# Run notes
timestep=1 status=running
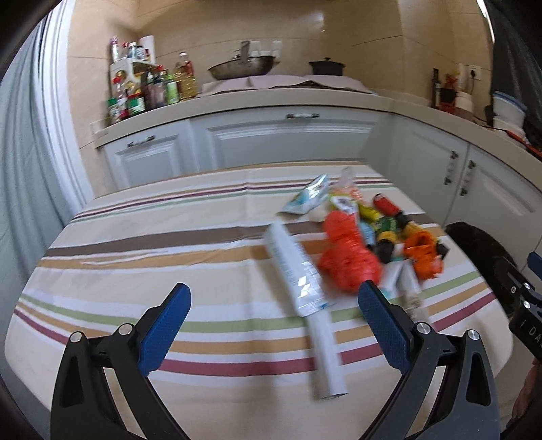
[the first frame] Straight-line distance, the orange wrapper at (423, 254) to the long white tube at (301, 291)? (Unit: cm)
13.8

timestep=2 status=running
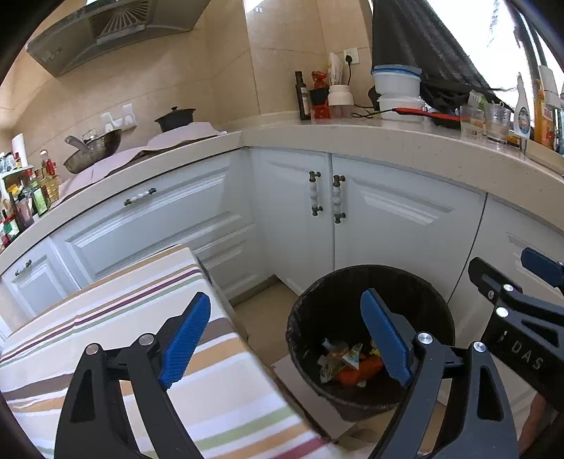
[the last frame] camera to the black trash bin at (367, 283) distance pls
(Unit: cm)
39.3

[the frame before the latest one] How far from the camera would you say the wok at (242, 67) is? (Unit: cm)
66.5

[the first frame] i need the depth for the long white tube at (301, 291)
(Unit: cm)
17.5

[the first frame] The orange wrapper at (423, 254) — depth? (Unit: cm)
17.7

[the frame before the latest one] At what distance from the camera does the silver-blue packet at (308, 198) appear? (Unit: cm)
29.0

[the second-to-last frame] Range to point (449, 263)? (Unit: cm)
19.4

